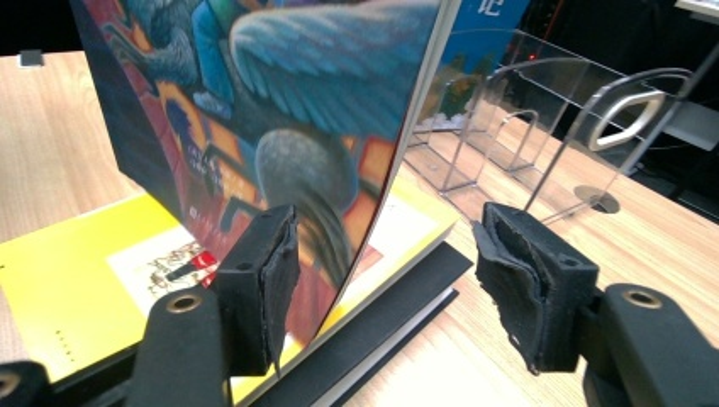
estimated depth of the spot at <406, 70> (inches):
3.8
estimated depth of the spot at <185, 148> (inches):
7.0
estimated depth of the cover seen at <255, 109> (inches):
5.5
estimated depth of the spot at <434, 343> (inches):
9.4
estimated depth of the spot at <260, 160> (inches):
5.8
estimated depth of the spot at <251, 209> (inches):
6.3
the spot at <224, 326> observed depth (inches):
2.5
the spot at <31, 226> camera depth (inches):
10.3
